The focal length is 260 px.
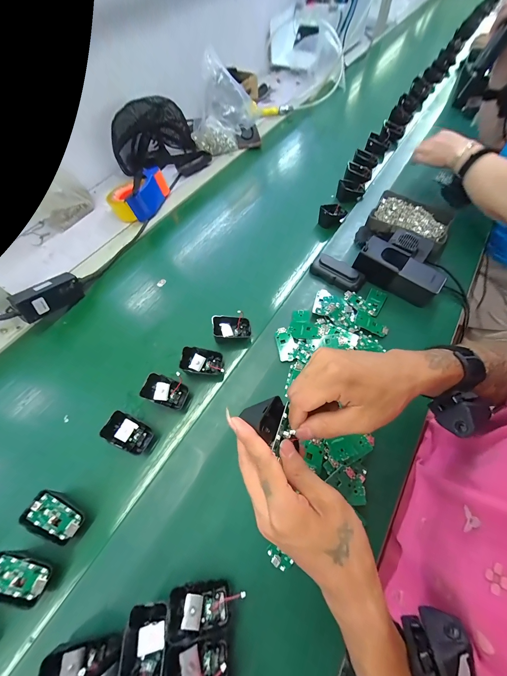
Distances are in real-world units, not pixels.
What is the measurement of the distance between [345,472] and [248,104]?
2.979ft

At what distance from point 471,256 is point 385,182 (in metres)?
0.286

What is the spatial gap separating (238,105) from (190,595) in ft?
3.385

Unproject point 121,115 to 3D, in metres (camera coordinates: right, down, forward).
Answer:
(-0.349, -0.588, 0.678)

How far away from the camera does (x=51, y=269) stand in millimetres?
596

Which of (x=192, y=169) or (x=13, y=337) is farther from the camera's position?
(x=192, y=169)

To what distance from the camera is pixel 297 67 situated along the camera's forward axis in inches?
41.45

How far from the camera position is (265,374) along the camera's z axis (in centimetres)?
43.5

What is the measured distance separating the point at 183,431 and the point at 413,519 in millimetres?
335

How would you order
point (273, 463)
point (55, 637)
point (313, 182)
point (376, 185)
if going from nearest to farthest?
point (273, 463)
point (55, 637)
point (376, 185)
point (313, 182)

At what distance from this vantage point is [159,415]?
42.2 centimetres

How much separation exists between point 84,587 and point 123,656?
98 mm

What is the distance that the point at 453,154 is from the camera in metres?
0.569

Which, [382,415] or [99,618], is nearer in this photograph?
[382,415]

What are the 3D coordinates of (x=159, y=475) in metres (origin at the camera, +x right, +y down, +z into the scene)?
(-0.133, 0.195, 0.362)

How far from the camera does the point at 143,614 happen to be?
27.6 cm

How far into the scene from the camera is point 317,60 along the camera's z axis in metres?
0.985

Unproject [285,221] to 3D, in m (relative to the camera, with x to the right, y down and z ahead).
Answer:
(0.140, -0.512, 1.126)

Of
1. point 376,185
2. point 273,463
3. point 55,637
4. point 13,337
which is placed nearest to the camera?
point 273,463

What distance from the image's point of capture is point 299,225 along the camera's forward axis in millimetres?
1130

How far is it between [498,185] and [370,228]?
228 millimetres

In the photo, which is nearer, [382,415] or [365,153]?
[382,415]

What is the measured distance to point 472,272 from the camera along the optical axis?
0.650 m
